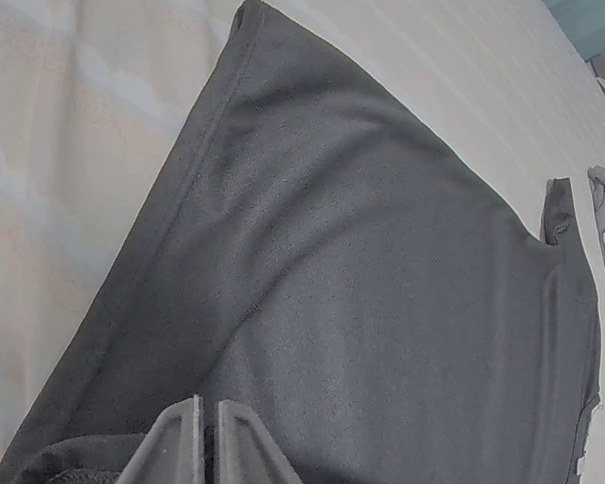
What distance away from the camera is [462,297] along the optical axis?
0.935ft

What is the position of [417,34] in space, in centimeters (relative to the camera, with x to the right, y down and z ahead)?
(12.2, -20.0, 35.1)

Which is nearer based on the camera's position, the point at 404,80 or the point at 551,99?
the point at 404,80

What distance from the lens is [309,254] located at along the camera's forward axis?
0.651 feet

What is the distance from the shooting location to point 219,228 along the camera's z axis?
0.17 meters

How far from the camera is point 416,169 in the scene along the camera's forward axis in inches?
10.94

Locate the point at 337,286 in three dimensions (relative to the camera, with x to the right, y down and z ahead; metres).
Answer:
(0.019, 0.024, 0.207)

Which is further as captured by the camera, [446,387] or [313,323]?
[446,387]

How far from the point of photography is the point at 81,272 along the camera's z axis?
134mm

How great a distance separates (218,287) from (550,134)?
602mm

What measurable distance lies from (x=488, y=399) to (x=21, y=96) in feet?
1.19

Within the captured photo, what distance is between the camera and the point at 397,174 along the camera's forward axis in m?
0.26

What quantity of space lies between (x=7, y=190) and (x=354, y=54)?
0.828 ft

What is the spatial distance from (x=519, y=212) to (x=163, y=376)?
38.9cm

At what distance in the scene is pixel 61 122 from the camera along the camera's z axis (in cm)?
13.7

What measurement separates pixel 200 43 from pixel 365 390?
0.696ft

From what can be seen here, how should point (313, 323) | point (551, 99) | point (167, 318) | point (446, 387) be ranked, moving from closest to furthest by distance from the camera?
point (167, 318)
point (313, 323)
point (446, 387)
point (551, 99)

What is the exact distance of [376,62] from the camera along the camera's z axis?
0.29 metres

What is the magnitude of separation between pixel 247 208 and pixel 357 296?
0.08m

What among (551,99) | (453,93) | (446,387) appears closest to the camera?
(446,387)

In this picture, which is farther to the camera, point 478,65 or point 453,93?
point 478,65

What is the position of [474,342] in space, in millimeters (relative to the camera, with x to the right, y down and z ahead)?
(132, 76, 287)

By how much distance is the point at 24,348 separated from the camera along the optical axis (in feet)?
0.38
